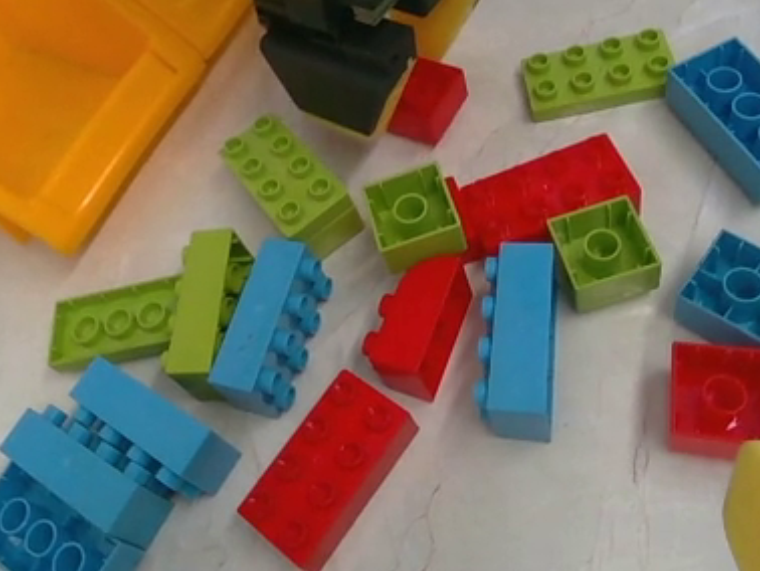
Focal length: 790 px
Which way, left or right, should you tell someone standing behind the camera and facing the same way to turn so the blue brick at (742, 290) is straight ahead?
right
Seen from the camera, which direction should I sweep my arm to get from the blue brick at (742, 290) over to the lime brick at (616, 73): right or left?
left
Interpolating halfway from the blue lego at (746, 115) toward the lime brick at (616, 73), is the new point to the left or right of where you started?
left
